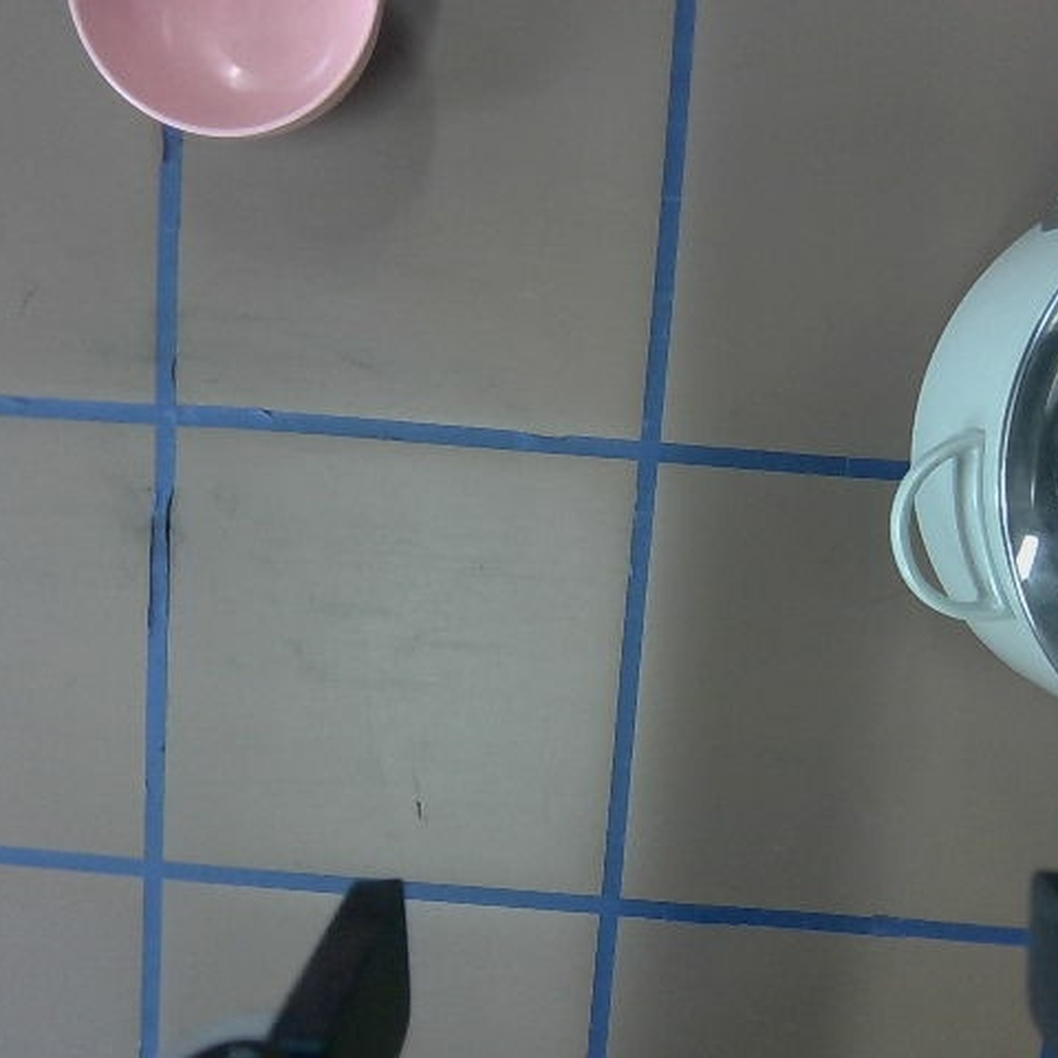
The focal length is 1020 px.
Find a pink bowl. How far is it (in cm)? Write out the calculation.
Location: (214, 67)
Edges: (98, 68), (362, 68)
Span in pixels = 362 − 98 = 264 px
True span ≈ 11.6 cm
Distance = focal length × true span / span in pixels = 1020 × 11.6 / 264 = 44.8 cm
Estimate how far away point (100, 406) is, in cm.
51.2
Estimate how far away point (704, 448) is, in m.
0.51
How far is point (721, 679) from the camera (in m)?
0.52
